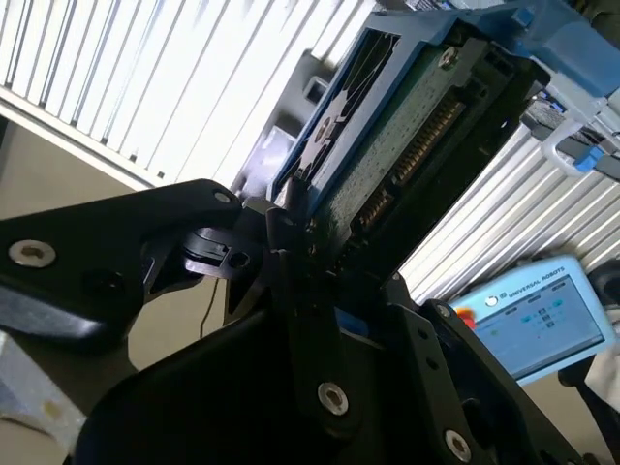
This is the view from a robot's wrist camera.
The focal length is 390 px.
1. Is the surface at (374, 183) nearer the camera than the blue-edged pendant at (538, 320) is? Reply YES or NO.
YES.
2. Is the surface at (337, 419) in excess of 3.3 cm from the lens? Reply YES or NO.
YES.
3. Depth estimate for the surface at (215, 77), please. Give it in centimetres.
45.5 cm.
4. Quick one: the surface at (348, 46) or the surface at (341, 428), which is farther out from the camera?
The surface at (348, 46).
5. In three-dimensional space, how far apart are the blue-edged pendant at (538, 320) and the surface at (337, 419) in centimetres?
61.4 cm.
